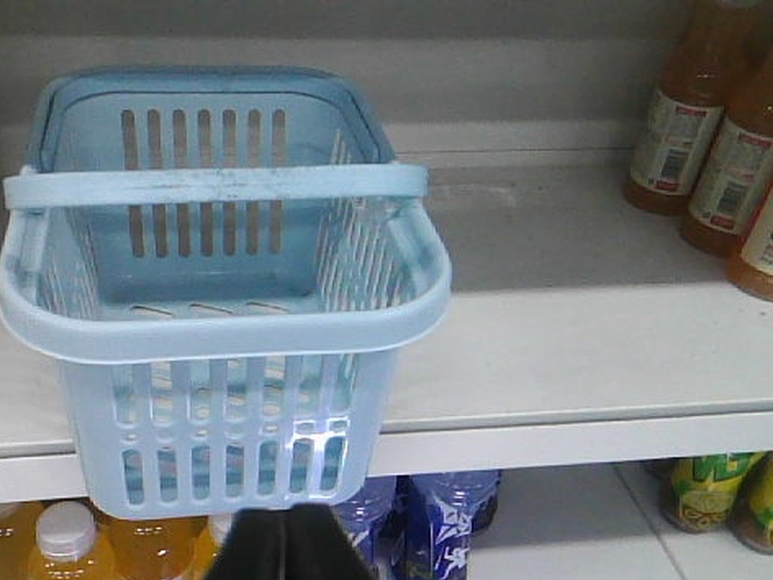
The range from the camera to the basket handle located at (31,189) is 0.304 m.
Relative to the gripper, the basket handle located at (31,189) is on the left.
In the gripper frame, the vertical correction needed to align with the basket handle located at (31,189) is 0.020 m up.
